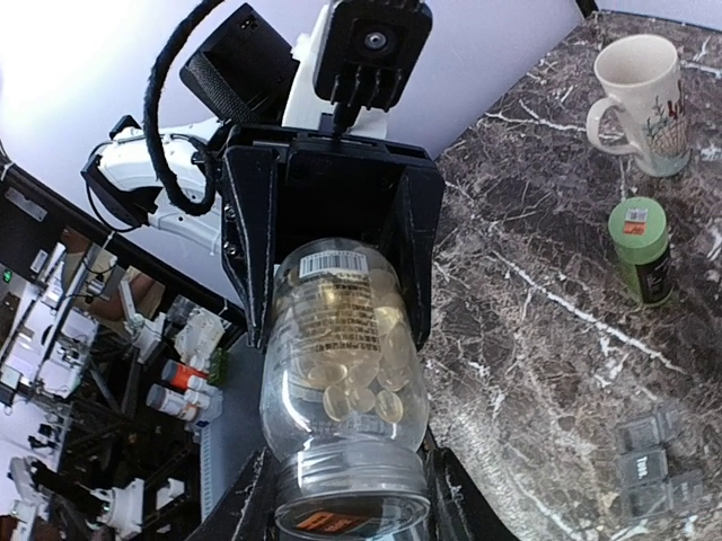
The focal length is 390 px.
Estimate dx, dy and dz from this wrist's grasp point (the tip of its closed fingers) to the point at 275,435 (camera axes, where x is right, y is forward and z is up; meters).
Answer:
(-0.020, 0.001, 0.009)

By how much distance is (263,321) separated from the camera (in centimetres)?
12.4

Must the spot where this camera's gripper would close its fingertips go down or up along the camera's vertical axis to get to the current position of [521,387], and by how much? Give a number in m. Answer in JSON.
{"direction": "down", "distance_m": 0.065}

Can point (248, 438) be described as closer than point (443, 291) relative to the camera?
No

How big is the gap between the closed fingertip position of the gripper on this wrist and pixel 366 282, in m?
0.058

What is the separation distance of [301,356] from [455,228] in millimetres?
478

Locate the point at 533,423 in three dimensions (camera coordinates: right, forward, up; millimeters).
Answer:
(175, 324, -146)

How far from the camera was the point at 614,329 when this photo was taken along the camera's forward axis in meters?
0.309

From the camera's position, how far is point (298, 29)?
0.537 metres

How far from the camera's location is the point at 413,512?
0.268 ft

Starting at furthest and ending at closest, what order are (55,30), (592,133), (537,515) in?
(55,30)
(592,133)
(537,515)

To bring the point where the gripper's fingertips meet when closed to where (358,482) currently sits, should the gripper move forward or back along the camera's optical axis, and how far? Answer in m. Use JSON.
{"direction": "back", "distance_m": 0.018}

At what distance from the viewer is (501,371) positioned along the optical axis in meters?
0.379

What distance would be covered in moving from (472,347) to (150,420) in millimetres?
3536

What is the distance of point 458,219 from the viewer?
0.548 m

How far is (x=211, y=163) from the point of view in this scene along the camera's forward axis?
0.936 feet

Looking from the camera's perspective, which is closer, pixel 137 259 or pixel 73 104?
pixel 73 104

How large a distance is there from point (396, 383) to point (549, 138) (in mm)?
530

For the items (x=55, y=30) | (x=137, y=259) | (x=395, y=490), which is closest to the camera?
(x=395, y=490)

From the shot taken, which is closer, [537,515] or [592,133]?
[537,515]

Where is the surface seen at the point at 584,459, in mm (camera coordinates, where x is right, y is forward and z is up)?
(206, 269, -165)

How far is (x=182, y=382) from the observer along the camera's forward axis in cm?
76.4

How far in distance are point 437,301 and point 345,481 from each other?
43.7cm

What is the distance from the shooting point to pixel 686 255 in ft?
0.916

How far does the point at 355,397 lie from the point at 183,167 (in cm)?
28.8

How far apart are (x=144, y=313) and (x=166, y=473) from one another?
0.723 meters

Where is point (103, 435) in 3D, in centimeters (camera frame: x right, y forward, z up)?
(-204.8, 255.4, -136.1)
